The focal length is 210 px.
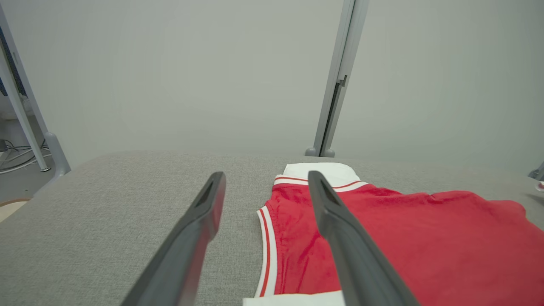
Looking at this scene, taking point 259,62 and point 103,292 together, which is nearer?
point 103,292

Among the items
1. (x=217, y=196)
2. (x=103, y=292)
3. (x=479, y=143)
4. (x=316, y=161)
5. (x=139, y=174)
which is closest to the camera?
(x=217, y=196)

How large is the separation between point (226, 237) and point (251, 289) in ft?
0.218

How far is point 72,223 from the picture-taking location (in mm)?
243

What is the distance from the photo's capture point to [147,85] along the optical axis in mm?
666

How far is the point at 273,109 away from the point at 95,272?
2.065 ft

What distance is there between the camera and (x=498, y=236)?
271mm

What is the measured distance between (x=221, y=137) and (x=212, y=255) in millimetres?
594

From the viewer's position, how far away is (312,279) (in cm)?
20.4

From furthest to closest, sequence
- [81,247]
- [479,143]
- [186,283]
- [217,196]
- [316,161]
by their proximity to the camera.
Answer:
[479,143]
[316,161]
[81,247]
[217,196]
[186,283]

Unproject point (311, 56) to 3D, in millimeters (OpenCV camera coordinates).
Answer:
(116, -328, 646)

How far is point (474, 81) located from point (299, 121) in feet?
2.023

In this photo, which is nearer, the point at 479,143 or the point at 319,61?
the point at 319,61

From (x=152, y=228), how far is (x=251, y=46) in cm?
58.0

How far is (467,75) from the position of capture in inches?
26.65

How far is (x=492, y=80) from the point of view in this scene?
0.688 meters

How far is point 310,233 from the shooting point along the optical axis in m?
0.247

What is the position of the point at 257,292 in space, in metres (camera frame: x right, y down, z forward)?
(-0.016, 0.122, 0.190)

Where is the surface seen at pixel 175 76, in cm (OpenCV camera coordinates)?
(-31.9, -27.2, 65.7)

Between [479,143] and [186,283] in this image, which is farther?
[479,143]

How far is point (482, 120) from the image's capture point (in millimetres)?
759

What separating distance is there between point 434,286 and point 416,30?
2.344 feet

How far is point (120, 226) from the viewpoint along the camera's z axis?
24.2 centimetres
